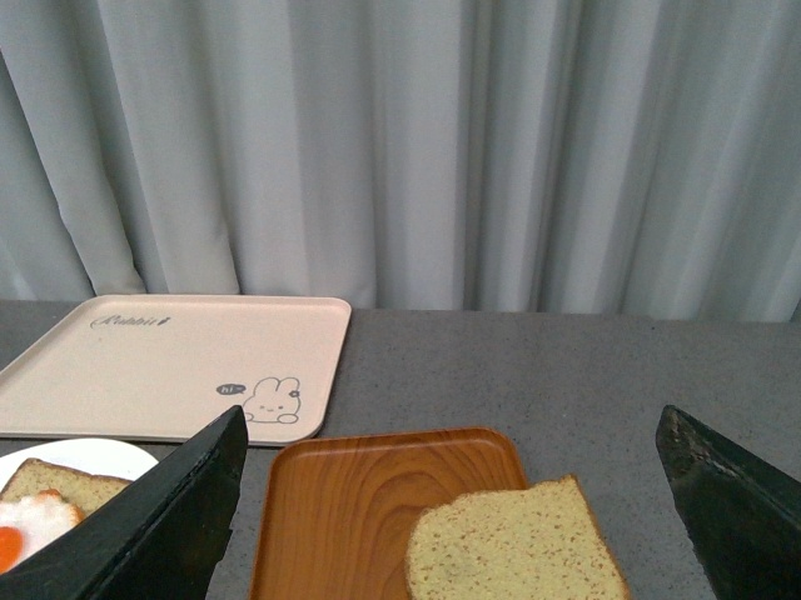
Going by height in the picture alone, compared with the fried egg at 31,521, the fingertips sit higher.
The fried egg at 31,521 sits 40.8 centimeters from the gripper's fingertips.
